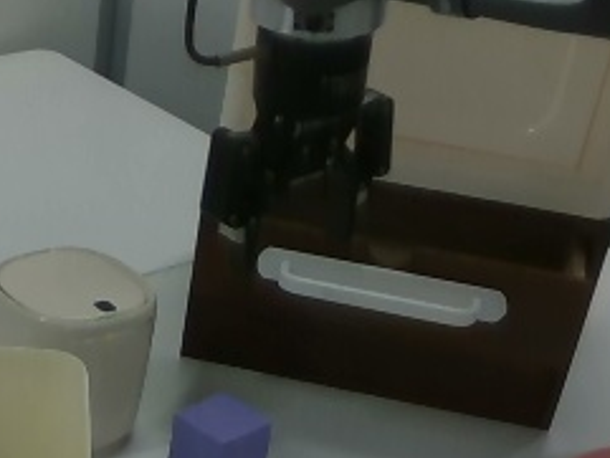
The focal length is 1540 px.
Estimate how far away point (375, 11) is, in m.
0.964
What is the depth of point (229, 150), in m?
1.006
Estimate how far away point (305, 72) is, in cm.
98.1
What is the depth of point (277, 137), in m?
1.015
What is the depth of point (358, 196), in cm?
108.9
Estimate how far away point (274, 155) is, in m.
1.023
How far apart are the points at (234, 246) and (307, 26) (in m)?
0.162
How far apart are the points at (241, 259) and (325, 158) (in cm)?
8.8
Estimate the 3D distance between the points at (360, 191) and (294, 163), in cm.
8.7
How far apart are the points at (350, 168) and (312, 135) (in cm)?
4.5
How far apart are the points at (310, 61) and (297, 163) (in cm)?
7.6
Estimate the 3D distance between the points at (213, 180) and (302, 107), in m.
0.076
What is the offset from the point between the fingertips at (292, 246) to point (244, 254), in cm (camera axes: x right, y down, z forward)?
-3.8, 0.9, -3.4
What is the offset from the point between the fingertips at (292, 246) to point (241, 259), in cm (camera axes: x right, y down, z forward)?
-3.9, 1.3, -3.3
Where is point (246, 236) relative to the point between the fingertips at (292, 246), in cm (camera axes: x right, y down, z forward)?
-3.7, -0.2, -4.3
